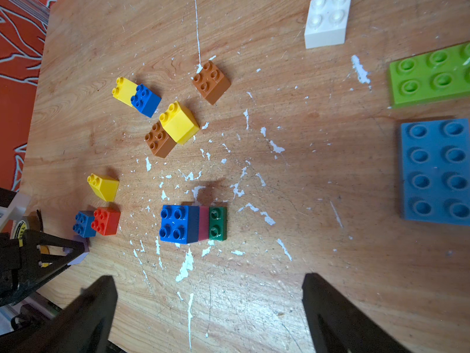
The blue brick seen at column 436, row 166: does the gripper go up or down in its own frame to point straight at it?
Shift up.
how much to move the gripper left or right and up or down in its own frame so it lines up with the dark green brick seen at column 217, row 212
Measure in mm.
Move 8 mm right and 39 mm down.
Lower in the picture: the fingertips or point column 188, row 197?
In the picture, the fingertips appear lower than point column 188, row 197.
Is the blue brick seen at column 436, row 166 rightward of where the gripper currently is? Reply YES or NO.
YES
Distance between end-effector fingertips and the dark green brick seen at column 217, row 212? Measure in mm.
My estimate: 111 mm.
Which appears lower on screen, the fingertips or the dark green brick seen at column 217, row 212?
The fingertips are lower in the shot.
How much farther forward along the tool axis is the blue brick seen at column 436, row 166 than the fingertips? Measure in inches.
Around 2.2 in forward.
